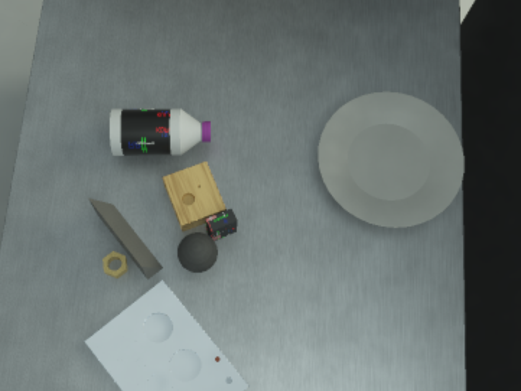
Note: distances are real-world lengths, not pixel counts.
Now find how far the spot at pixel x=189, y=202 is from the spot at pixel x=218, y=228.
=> 74 mm
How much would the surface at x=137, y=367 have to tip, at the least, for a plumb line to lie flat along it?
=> 90°
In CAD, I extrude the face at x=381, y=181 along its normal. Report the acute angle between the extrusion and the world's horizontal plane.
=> 90°
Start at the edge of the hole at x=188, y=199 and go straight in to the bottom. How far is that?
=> 12 mm
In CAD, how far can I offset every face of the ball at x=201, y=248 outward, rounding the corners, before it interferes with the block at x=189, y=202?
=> 16 mm
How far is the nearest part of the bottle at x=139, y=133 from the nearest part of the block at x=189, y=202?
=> 24 mm
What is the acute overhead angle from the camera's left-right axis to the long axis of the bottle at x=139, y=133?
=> 1°
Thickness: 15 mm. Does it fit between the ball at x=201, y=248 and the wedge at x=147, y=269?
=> yep
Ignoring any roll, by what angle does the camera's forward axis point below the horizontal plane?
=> 70°
